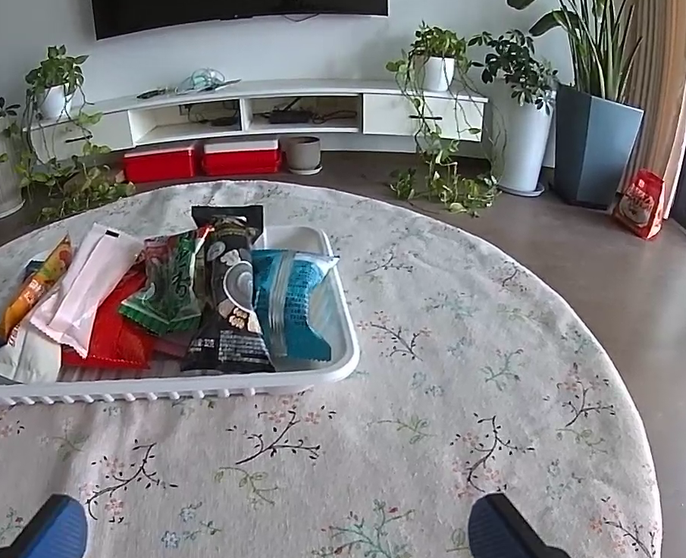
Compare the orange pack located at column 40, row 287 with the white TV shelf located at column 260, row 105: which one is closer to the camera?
Looks like the orange pack.
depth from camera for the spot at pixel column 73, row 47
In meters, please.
Close to 1.804 m.
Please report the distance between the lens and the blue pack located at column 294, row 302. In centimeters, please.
About 28.3 cm.
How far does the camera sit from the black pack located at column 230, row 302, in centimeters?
Roughly 26.1 cm from the viewpoint.
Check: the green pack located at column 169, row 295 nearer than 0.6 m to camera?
Yep
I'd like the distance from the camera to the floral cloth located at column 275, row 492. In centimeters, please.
21.1 cm, roughly.
